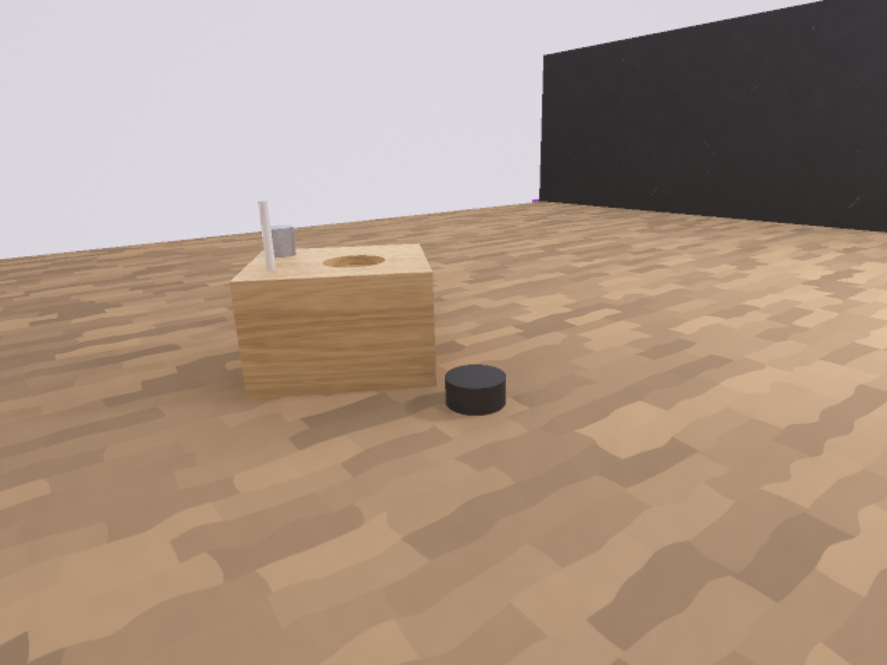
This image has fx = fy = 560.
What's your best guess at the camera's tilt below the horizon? 19°
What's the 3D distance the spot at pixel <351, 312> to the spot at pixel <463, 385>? 0.09 m
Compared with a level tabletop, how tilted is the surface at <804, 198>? 90°
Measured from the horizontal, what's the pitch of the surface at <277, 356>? 90°
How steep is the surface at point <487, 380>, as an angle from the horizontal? 1°
